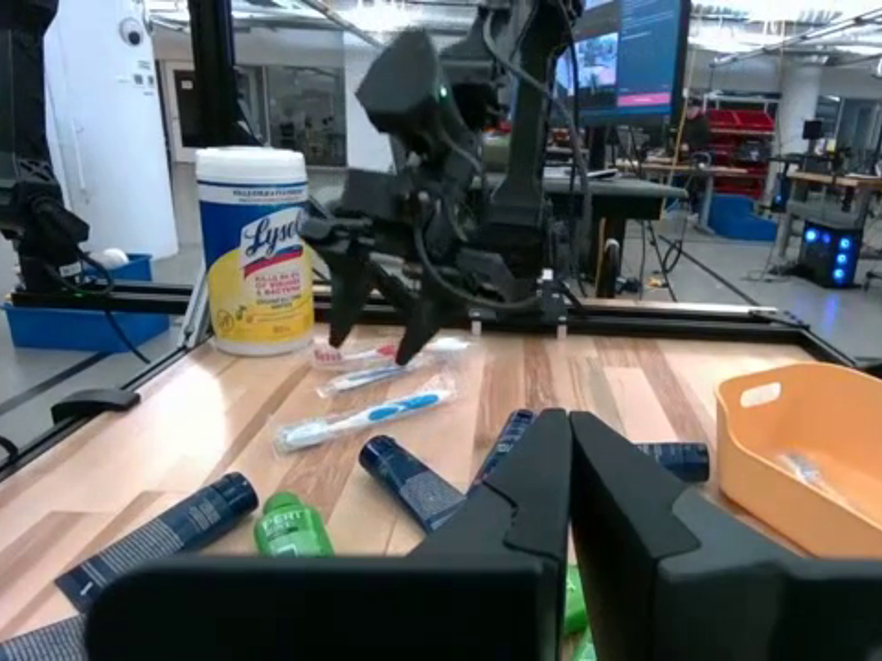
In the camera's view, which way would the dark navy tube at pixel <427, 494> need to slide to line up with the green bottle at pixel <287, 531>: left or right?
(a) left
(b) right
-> a
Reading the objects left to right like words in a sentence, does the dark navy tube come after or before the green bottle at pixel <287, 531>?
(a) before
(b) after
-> b
